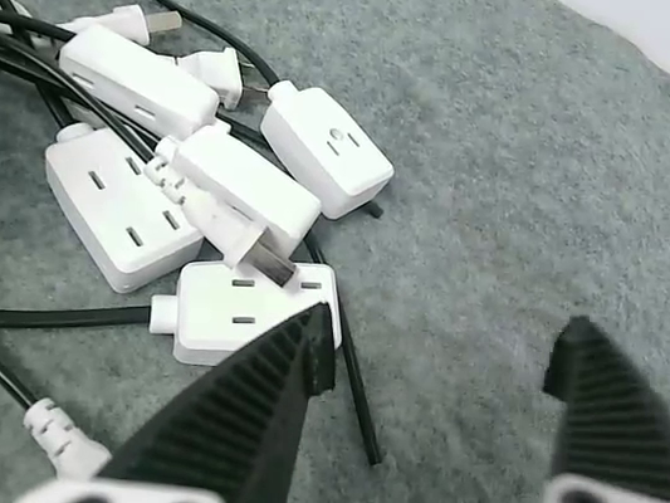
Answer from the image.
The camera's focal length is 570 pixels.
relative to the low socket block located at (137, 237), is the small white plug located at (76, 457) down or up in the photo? Down.
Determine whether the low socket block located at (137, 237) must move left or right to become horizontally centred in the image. Right.
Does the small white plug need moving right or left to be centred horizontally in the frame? Right.
